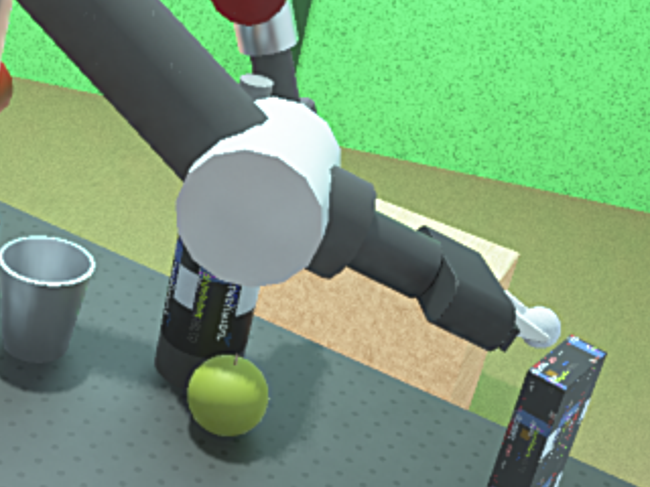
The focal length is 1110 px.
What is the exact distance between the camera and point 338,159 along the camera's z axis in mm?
803

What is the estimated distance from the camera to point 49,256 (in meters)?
1.09

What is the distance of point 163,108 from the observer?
2.415 ft

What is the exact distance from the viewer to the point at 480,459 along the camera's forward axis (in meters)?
1.10

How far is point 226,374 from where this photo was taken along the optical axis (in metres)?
1.01

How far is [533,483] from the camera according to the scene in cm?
96.4
